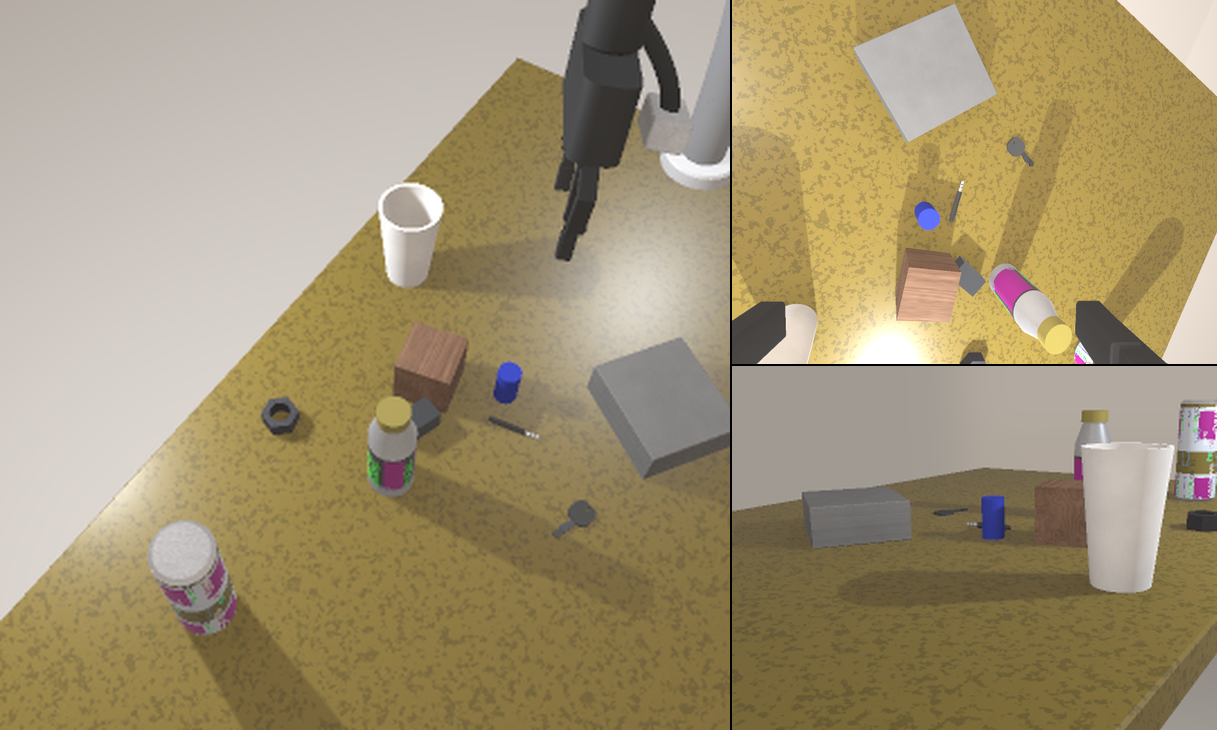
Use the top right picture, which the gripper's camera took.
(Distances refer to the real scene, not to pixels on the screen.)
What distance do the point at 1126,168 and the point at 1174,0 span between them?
183.3 centimetres

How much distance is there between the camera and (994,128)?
0.335 m

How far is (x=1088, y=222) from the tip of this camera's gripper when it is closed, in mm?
363

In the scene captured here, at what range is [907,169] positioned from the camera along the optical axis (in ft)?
1.009

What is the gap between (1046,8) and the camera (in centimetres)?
34.0

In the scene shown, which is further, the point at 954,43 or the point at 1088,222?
the point at 1088,222

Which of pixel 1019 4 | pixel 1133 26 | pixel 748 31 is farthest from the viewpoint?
pixel 1133 26

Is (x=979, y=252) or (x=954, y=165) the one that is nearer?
(x=954, y=165)

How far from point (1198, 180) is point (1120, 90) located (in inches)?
9.30

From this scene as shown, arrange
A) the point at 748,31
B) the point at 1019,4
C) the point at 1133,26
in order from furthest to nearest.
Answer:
the point at 1133,26
the point at 1019,4
the point at 748,31

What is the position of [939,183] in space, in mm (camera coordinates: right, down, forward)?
(-43, 2, 321)

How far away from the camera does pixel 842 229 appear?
0.961ft

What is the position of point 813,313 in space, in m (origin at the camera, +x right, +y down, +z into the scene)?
(-0.178, 0.145, 0.288)

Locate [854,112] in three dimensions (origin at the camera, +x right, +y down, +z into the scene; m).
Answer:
(-0.130, -0.075, 0.284)

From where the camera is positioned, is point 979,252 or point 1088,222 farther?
point 1088,222

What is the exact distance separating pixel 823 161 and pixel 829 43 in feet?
0.396

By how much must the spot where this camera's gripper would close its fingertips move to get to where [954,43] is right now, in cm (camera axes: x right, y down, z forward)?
(-0.6, -18.8, 18.1)

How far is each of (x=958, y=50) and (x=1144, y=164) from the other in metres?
0.345

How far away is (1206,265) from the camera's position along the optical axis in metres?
1.924

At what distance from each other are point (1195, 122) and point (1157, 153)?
9.5 cm

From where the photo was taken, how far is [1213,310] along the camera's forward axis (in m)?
2.009

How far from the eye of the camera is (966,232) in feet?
1.112

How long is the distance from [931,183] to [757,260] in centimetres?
19.6

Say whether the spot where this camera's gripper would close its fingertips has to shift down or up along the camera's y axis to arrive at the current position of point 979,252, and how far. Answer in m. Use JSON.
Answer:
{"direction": "down", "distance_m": 0.048}

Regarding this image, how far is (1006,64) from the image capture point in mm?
331

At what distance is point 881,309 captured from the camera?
316 mm

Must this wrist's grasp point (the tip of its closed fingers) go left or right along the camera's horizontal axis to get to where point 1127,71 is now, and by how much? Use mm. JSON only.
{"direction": "right", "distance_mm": 243}
